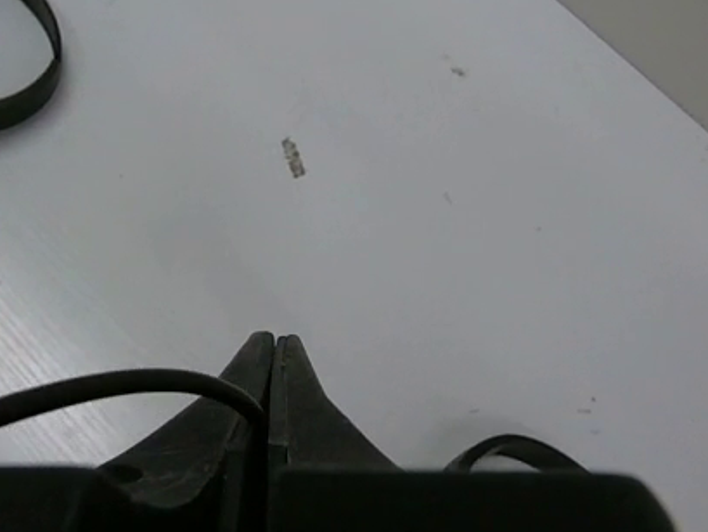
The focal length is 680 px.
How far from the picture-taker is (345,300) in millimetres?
437

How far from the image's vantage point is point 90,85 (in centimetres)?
43.9

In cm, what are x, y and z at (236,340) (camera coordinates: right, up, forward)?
(-7.1, -4.5, 40.4)

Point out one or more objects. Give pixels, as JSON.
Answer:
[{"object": "cable", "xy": [78, 392]}]

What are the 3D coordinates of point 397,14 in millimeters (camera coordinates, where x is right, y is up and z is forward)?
(34, 202, 547)

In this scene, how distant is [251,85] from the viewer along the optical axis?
1.570ft

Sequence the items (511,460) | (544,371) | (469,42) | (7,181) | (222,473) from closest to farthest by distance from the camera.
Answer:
1. (222,473)
2. (7,181)
3. (511,460)
4. (544,371)
5. (469,42)

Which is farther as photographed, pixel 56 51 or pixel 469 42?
pixel 469 42

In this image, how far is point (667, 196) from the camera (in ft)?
1.831

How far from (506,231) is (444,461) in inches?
6.80

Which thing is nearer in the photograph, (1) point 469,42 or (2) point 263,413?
(2) point 263,413

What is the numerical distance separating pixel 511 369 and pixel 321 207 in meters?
0.165

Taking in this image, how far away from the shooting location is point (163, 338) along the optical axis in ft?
1.283

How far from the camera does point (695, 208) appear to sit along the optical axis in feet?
1.844

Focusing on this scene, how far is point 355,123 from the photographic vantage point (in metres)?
0.493

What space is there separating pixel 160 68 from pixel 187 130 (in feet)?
0.174

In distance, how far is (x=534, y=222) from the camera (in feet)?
1.666

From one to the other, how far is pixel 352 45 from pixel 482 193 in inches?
5.91
